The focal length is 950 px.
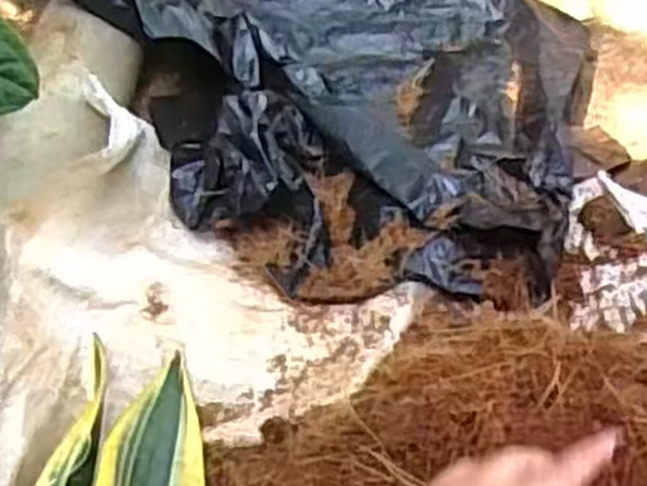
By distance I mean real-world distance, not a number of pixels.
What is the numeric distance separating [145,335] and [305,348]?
0.106 metres

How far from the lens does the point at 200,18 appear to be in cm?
73.0

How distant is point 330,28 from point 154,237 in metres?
0.259

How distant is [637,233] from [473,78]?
0.186 m

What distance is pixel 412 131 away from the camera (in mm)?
746

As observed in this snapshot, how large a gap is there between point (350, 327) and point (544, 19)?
320 mm

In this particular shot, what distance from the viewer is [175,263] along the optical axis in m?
0.677

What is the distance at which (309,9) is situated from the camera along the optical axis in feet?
2.714

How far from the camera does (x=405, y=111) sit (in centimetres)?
76.3

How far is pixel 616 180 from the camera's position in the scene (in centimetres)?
72.4

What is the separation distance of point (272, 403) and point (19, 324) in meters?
0.162

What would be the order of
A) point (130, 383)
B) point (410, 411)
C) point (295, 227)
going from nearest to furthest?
1. point (410, 411)
2. point (130, 383)
3. point (295, 227)

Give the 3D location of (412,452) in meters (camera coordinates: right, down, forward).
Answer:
(0.050, 0.118, 0.534)

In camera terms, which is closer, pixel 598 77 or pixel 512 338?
pixel 512 338

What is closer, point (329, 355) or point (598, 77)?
point (329, 355)

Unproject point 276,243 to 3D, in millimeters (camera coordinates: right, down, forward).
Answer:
(-34, 0, 689)

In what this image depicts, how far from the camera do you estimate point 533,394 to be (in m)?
0.534

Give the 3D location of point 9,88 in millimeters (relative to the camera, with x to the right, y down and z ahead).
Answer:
(-167, -82, 511)

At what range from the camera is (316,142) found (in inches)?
28.28

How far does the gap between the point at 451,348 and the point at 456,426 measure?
7.9cm

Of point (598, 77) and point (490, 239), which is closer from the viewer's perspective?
point (490, 239)

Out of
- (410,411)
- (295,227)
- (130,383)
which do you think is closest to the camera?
(410,411)

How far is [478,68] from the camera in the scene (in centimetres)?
77.0
